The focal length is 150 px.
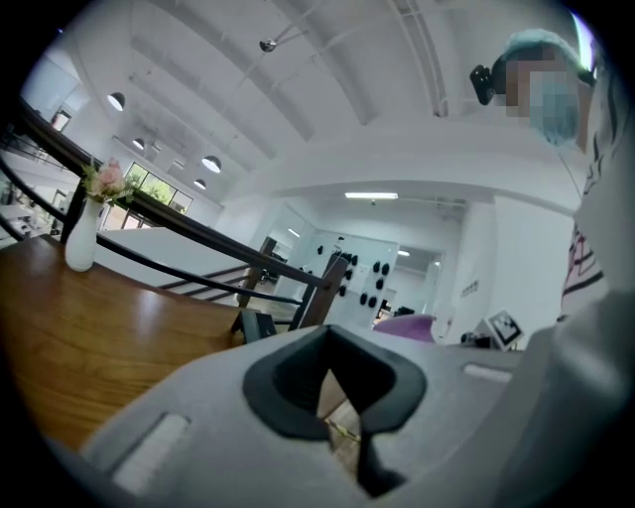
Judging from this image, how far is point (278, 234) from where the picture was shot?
163.83 inches

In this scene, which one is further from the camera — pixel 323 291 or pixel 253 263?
pixel 323 291

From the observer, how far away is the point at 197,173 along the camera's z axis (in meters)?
4.202

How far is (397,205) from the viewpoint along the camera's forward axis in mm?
3664

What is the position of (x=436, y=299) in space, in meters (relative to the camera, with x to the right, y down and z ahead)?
(2.391, 0.939, 2.603)

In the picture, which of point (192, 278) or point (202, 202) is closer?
point (192, 278)

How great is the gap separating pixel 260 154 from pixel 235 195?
1536 mm

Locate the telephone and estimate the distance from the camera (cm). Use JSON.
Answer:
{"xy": [255, 324], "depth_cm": 49.6}

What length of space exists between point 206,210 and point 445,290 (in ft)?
26.230

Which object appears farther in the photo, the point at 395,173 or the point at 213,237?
the point at 395,173

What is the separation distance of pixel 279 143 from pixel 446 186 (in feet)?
13.129

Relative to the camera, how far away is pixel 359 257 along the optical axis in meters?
3.895

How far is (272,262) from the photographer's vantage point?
897 millimetres

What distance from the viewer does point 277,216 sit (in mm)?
3683

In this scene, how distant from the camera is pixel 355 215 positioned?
4198 mm

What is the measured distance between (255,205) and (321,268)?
2.469 metres

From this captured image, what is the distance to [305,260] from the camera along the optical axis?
4.529m

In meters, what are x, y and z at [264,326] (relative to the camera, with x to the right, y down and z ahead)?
(-0.216, 0.279, 0.520)
